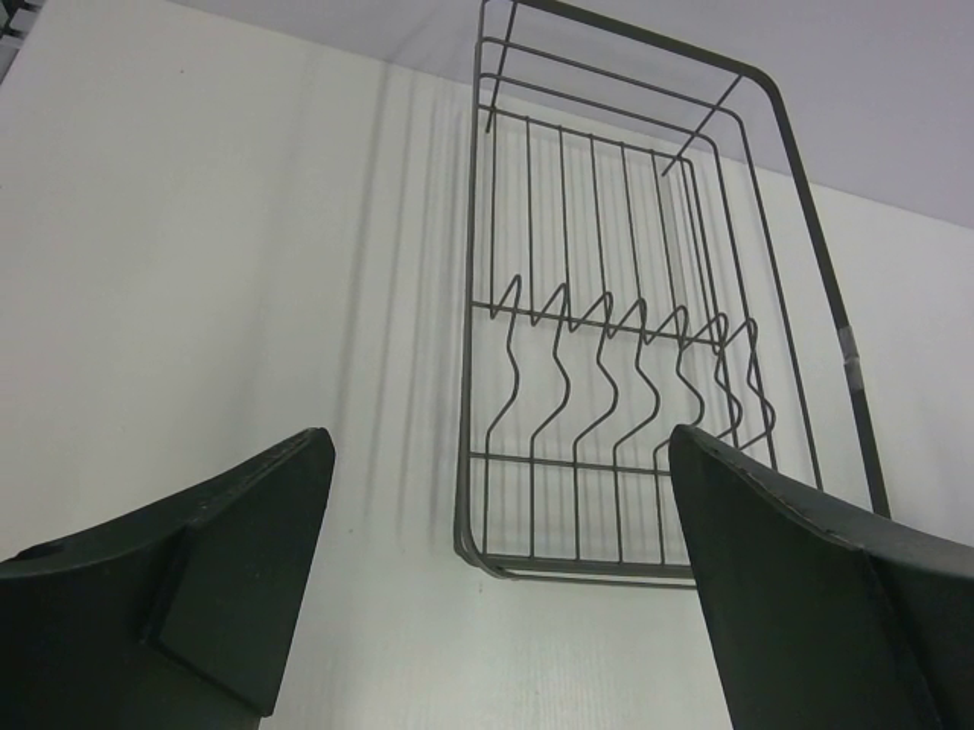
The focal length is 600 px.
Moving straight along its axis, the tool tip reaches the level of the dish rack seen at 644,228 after 348 mm.
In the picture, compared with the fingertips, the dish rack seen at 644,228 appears higher.
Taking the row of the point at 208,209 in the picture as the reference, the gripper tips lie below it.
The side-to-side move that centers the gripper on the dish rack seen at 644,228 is 127 mm right.
